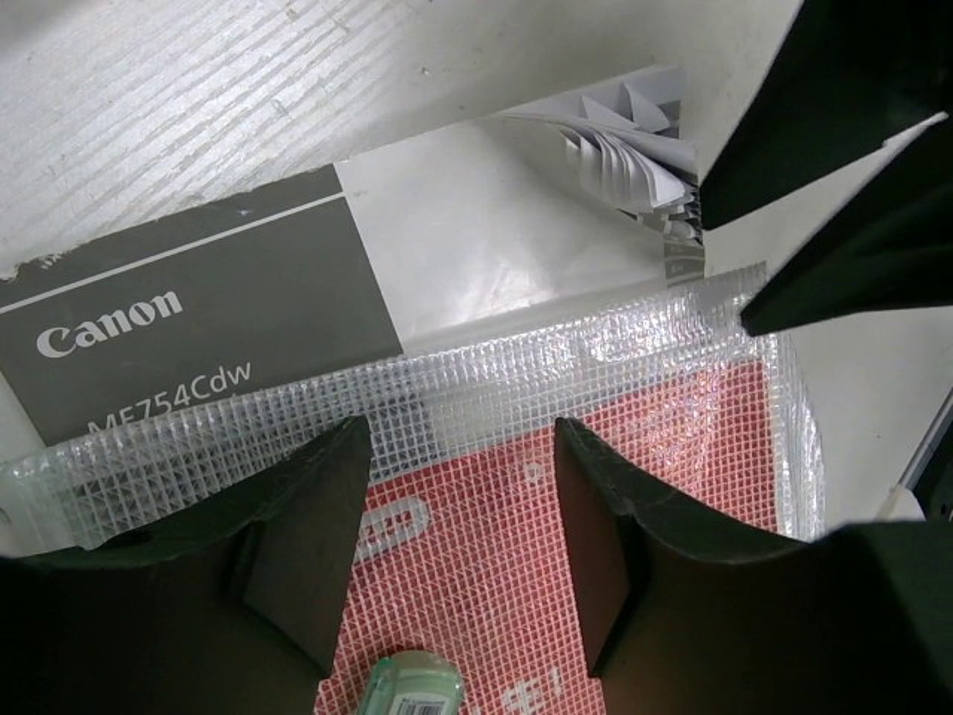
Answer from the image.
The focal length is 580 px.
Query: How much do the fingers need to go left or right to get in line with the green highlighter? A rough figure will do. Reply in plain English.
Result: Roughly 13 millimeters left for the green highlighter.
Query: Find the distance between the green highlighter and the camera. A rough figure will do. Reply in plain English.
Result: The green highlighter sits about 160 millimeters away.
